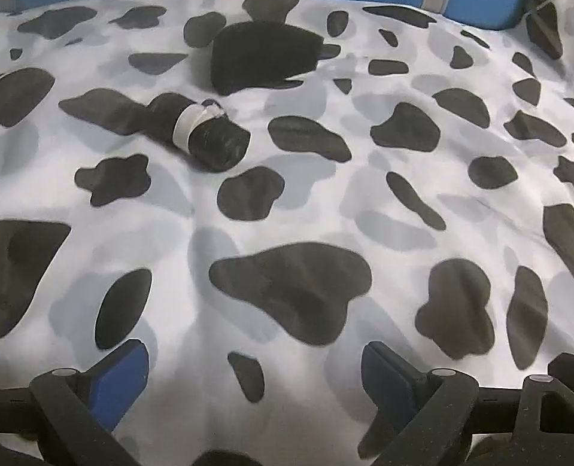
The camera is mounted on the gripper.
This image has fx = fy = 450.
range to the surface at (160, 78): 40.0 cm
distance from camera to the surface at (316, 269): 29.9 cm
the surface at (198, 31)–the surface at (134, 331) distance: 36.3 cm
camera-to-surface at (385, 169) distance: 37.5 cm
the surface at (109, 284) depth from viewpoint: 26.0 cm
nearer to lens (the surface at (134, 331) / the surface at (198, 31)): the surface at (134, 331)
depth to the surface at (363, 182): 36.0 cm
